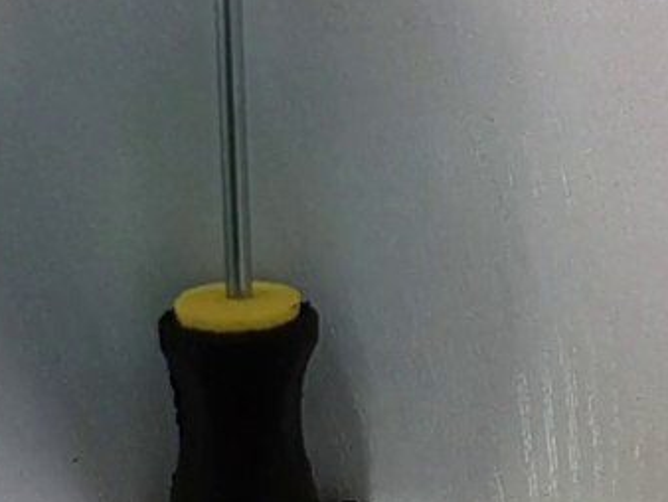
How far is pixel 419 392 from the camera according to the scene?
0.315 feet

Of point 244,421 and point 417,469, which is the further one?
point 417,469

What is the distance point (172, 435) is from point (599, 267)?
0.216 feet

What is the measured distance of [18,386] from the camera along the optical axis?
0.09m

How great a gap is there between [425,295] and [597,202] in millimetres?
28

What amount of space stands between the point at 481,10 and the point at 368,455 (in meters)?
0.06

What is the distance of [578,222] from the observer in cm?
9.3

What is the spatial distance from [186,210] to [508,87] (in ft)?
0.15

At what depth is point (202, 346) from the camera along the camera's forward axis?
0.236 ft

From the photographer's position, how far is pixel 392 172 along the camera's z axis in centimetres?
8.8

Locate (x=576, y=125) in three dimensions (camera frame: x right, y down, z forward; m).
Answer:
(0.034, -0.017, 0.089)

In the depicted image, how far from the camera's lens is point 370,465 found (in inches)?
3.86

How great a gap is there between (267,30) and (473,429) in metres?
0.06

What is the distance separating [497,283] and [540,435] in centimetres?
2.7

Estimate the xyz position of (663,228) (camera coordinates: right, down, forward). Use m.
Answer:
(0.050, -0.003, 0.095)

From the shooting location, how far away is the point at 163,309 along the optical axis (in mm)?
88

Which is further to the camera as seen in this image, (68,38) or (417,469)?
(417,469)

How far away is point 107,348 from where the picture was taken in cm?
8.9

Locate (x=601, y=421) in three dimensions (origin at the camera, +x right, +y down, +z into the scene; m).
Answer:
(0.043, 0.027, 0.102)

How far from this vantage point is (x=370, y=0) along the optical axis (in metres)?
0.08
